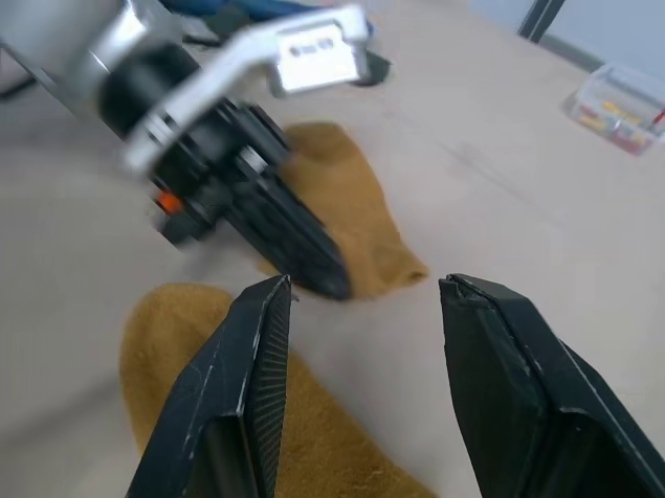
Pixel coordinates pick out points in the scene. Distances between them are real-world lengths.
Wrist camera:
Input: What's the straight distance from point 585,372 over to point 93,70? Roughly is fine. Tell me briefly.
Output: roughly 200 millimetres
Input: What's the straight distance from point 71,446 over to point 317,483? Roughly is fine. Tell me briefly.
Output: roughly 88 millimetres
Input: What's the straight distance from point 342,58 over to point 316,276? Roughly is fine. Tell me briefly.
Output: roughly 99 millimetres
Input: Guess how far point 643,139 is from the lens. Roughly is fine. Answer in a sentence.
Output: It's roughly 423 millimetres from the lens.
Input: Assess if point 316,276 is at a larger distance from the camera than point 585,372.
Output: yes
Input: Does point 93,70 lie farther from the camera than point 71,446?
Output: yes
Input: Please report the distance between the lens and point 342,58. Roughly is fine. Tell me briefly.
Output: 166 millimetres or so.
